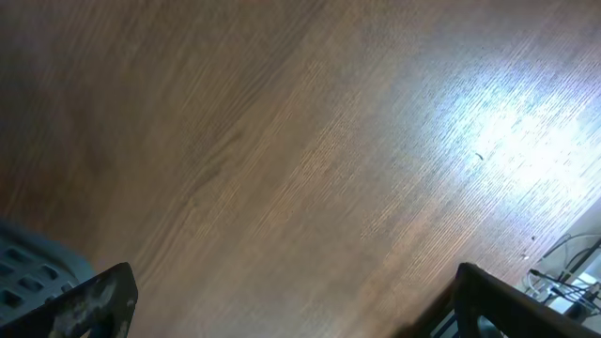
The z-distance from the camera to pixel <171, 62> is 31.1 cm.
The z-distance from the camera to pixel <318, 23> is 30.3 cm.
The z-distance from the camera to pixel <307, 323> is 38.6 cm.
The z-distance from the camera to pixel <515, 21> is 30.2 cm.
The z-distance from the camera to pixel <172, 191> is 34.4 cm.
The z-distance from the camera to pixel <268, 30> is 30.4 cm.
